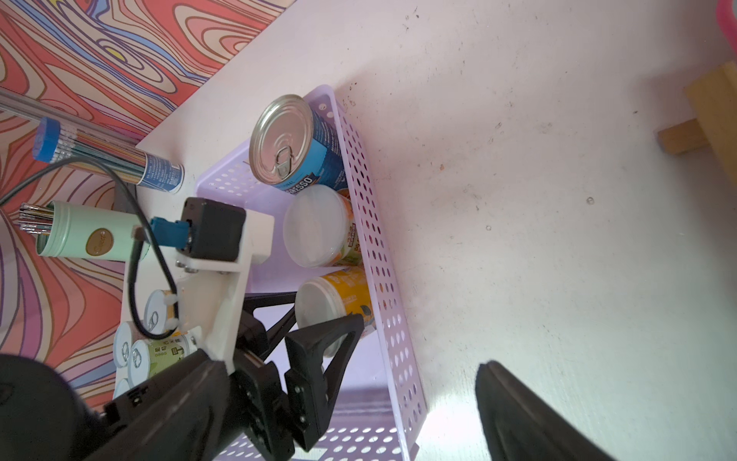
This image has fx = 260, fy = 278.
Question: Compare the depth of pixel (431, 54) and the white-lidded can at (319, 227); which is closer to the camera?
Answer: white-lidded can at (319, 227)

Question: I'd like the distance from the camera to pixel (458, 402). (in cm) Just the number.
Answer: 24.2

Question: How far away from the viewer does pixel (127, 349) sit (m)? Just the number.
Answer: 0.461

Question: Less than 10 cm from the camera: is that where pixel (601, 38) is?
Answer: No.

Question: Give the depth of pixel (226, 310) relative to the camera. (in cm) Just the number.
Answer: 16.3

